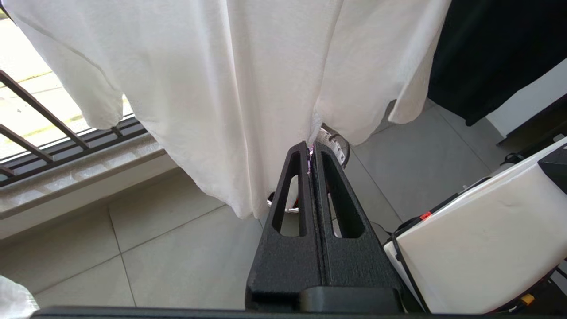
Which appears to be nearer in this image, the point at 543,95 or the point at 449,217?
the point at 449,217

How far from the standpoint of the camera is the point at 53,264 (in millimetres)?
1254

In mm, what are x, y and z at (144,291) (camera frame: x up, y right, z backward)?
(-563, -608, -1248)

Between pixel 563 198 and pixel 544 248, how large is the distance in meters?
0.04

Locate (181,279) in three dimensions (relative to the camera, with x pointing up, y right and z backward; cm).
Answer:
(-51.9, -45.6, -127.6)

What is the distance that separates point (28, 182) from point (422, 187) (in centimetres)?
176.2

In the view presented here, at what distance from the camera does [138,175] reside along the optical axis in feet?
4.35

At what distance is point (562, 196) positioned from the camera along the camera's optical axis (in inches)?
8.54

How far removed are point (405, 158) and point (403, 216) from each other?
32.2 centimetres

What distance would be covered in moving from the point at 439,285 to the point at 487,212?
13.9cm

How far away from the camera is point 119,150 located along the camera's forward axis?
47.88 inches

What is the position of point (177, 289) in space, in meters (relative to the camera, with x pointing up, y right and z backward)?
(-0.558, -0.466, -1.259)

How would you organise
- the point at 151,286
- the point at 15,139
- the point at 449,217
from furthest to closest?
1. the point at 151,286
2. the point at 15,139
3. the point at 449,217

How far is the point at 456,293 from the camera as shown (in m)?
0.33

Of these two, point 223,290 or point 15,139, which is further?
point 223,290

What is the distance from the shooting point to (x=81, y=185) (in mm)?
1169

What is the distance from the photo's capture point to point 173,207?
4.562 ft

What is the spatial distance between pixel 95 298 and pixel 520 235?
4.918 ft

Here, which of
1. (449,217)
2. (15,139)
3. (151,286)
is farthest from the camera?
(151,286)

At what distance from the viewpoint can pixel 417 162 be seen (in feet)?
5.01

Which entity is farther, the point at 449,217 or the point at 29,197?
the point at 29,197

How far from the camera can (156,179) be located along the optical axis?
4.638 feet

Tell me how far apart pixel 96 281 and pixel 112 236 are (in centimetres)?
19.7
